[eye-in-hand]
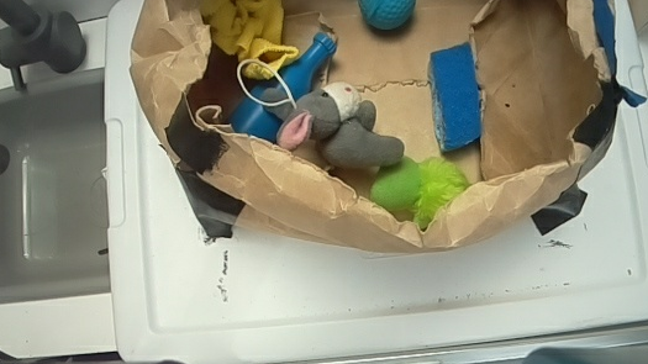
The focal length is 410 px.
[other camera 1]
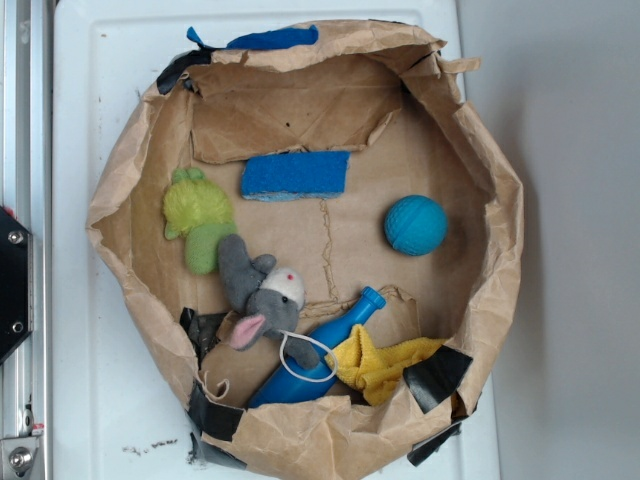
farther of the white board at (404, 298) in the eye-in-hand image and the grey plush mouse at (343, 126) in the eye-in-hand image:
The white board.
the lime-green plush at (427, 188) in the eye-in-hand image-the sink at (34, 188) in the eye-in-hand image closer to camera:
The lime-green plush.
